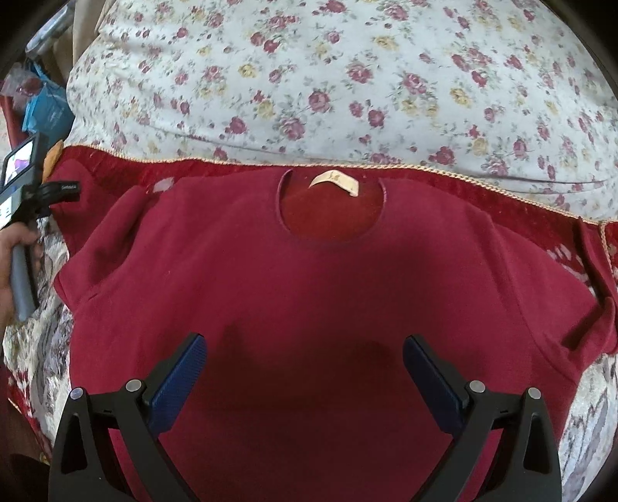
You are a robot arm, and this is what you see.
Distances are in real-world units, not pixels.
d(the point at [479, 244], the point at [339, 218]) = 121 mm
the point at [406, 209] or the point at [341, 143] nearer camera = The point at [406, 209]
the point at [309, 190] camera distance = 214 mm
nearer of the point at [311, 437] and the point at [272, 95] = The point at [311, 437]
camera range to the point at [339, 218] = 190 mm
d(the point at [406, 209], the point at [311, 437]) = 181 mm
distance camera to the point at [479, 244] = 155 mm
